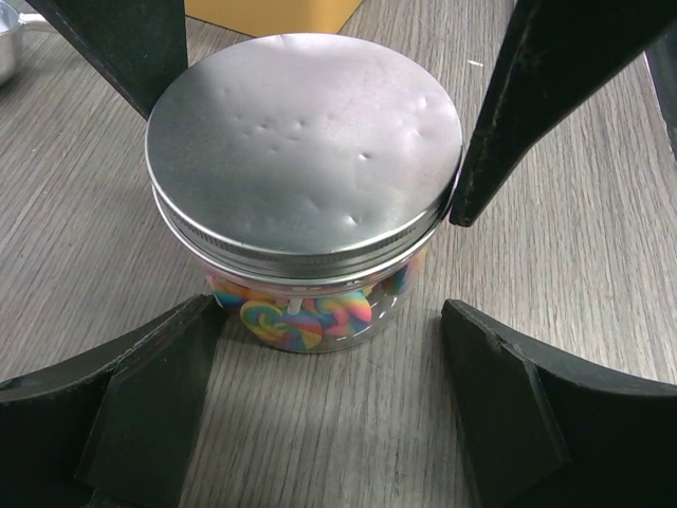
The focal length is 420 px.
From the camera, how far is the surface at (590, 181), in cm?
About 18.9 centimetres from the camera.
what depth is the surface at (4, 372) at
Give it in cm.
The depth is 14.2 centimetres.
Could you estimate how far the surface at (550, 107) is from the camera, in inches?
Approximately 2.3 inches.
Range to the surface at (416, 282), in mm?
157 millimetres or so.
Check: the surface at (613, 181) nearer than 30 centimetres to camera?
yes
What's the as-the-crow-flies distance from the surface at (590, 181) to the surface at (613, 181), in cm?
My estimate is 1.1 centimetres.
